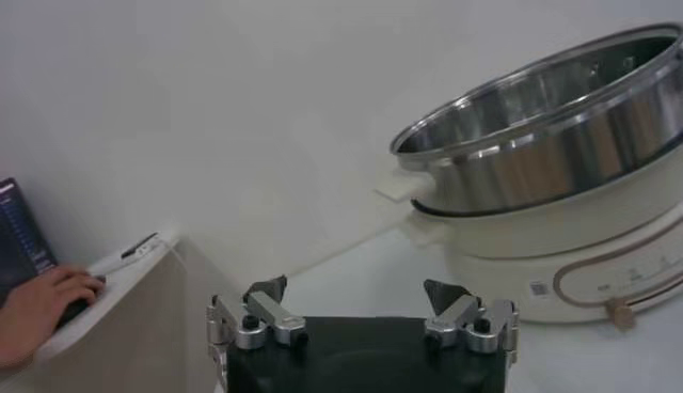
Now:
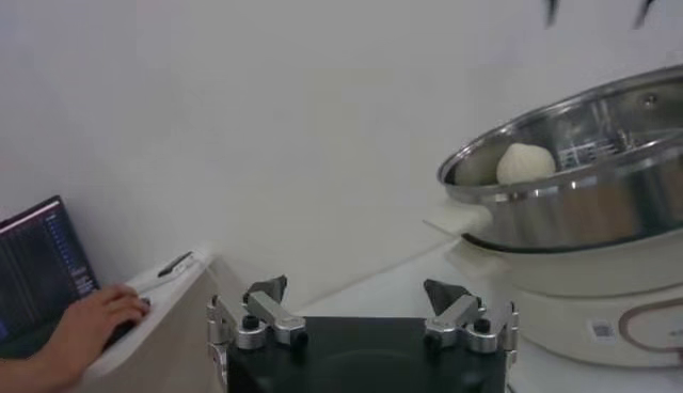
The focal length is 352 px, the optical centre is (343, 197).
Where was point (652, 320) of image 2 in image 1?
[583, 276]
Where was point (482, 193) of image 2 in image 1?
[429, 159]
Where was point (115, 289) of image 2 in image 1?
[66, 269]
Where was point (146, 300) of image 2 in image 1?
[101, 279]
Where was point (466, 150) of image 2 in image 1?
[422, 122]
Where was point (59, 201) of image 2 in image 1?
[13, 184]
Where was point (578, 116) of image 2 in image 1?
[528, 88]
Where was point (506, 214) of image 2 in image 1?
[450, 178]
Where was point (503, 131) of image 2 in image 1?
[457, 105]
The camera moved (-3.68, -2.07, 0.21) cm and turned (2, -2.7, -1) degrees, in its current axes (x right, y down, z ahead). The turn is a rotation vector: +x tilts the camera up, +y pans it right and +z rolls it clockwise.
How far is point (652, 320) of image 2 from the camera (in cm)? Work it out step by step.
Match in image 1: (583, 276)
Lens distortion: small
Corrected for the turn = (583, 276) rotated by (-2, 2.7, 1) degrees = (609, 297)
Parallax in x = 609 - 652 = -43 px
Pixels from centre = 609 - 343 = 266 px
Depth = (focal length · move right - pixels from centre · move ahead) / parallax = (352 · (-3.68) - 266 · 0.21) / (-43) = (-1295.36 - 55.86) / (-43) = -1351.22 / (-43) = 31.4 cm
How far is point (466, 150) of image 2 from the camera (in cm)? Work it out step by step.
Match in image 1: (422, 122)
Lens distortion: small
Corrected for the turn = (422, 122) rotated by (-2, 2.7, 1) degrees = (440, 135)
Parallax in x = 440 - 466 = -26 px
Pixels from centre = 440 - 343 = 97 px
Depth = (focal length · move right - pixels from centre · move ahead) / parallax = (352 · (-3.68) - 97 · 0.21) / (-26) = (-1295.36 - 20.37) / (-26) = -1315.73 / (-26) = 50.6 cm
